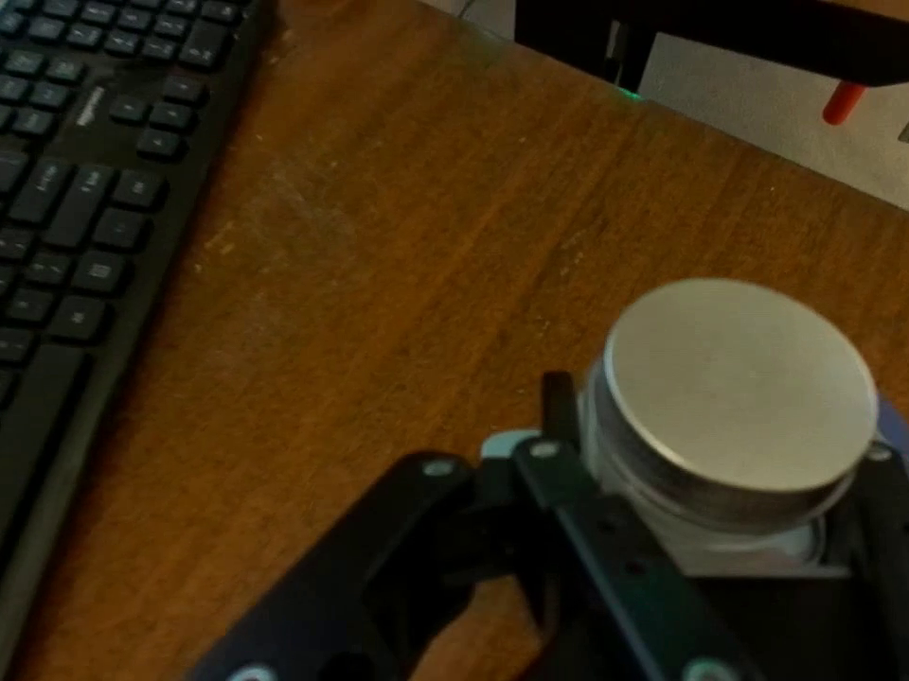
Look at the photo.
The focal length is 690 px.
the silver lid width, estimated ... 42 millimetres
farther one between the black keyboard and the silver lid ... the black keyboard
